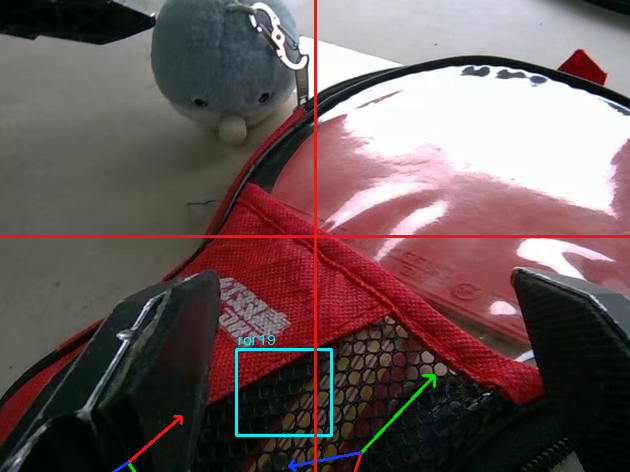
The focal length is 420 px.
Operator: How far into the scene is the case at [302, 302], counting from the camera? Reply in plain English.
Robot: 4.9 in or so.
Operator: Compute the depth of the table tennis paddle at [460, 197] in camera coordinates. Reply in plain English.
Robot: Roughly 5.9 in from the viewpoint.
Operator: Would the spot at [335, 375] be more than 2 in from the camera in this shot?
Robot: yes
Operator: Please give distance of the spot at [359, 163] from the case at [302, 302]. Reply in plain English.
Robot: My estimate is 2.7 in.
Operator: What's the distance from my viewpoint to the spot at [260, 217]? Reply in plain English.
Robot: I'd estimate 5.9 in.
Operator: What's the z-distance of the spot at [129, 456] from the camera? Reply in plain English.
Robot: That's 2.3 in.
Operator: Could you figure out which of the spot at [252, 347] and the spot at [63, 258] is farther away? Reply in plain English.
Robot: That would be the spot at [63, 258].
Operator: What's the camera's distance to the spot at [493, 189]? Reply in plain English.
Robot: 6.0 in or so.
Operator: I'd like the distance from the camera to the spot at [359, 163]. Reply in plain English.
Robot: I'd say 6.5 in.
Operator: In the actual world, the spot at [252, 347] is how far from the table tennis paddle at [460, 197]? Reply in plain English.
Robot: Looks like 3.5 in.
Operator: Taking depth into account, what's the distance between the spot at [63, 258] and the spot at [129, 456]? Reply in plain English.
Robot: 5.7 in or so.
